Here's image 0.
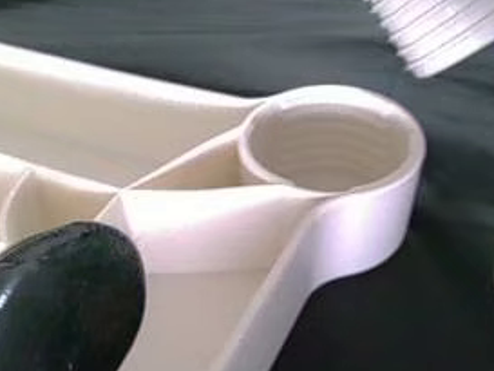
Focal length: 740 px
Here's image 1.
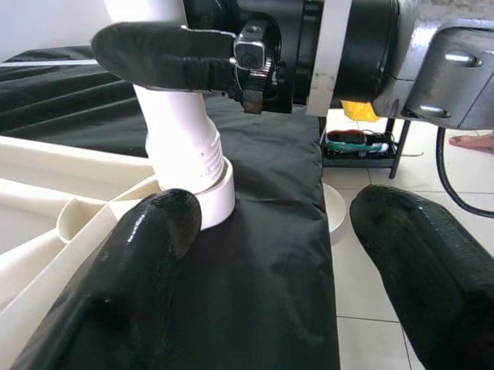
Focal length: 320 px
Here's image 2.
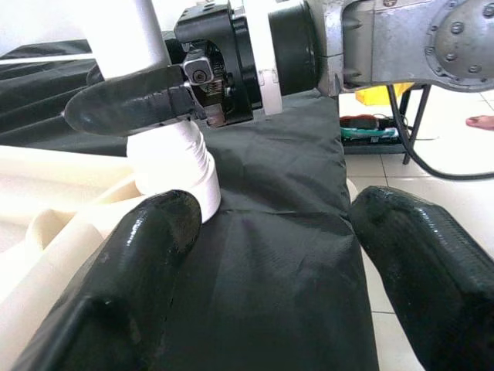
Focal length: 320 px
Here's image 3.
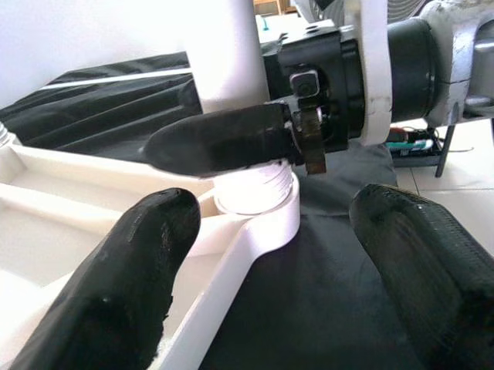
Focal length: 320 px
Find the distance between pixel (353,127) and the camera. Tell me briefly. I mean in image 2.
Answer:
0.950m from the camera.
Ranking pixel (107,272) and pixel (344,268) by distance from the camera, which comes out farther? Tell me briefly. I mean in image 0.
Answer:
Pixel (344,268) is further away.
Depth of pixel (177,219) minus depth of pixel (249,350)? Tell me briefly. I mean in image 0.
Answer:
0.027m.
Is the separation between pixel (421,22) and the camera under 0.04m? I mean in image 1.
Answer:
No.
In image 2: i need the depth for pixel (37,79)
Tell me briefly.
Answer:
Depth: 0.410m.
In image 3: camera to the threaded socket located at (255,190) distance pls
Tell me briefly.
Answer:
It's roughly 0.176m from the lens.
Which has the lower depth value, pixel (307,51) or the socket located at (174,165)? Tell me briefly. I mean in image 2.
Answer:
Pixel (307,51), I think.
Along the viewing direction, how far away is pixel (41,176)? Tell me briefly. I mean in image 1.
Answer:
Estimated at 0.255m.
